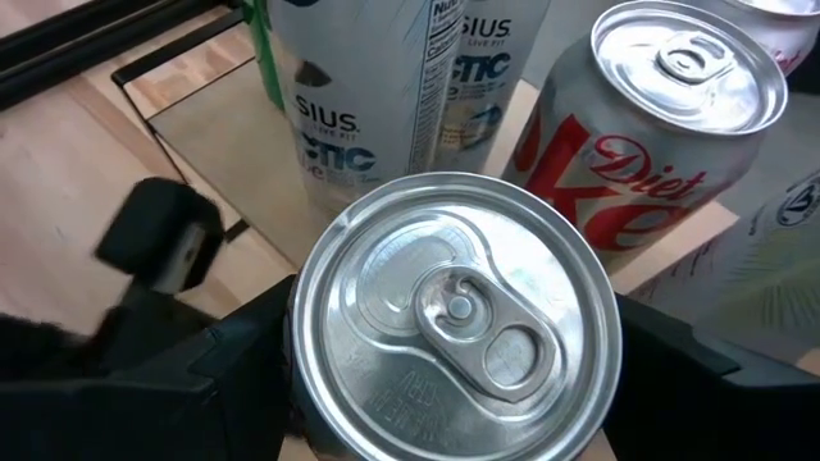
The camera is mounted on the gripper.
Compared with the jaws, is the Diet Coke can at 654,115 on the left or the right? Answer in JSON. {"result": "right"}
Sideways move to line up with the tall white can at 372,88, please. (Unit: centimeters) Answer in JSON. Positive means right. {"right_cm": -2.0}
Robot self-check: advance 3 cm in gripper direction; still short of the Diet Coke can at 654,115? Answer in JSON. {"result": false}
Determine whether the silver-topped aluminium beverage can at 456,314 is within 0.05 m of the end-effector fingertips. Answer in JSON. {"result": true}
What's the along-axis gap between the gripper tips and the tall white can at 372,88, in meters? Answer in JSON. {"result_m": 0.019}
